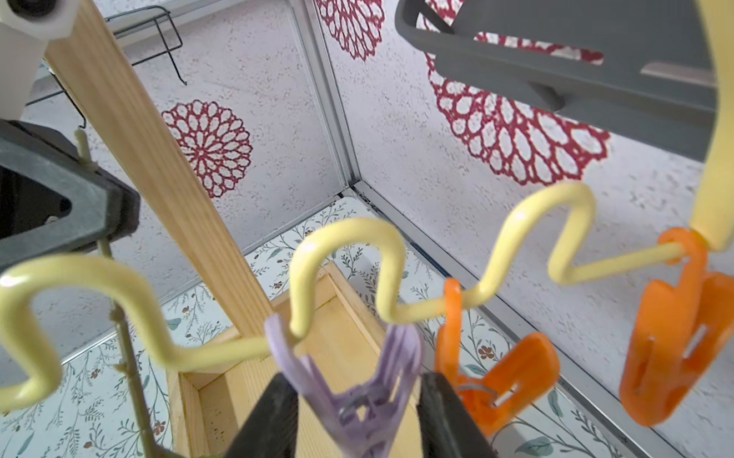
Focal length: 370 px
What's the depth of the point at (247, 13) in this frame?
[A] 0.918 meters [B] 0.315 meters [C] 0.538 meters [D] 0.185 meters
[C] 0.538 meters
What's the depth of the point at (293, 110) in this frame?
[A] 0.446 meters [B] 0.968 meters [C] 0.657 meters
[C] 0.657 meters
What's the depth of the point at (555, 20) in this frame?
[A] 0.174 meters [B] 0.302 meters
[A] 0.174 meters
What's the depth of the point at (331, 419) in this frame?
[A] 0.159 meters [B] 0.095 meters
[B] 0.095 meters
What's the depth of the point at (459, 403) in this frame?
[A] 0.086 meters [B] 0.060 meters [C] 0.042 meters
[A] 0.086 meters
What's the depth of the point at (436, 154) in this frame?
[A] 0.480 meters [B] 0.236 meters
[A] 0.480 meters
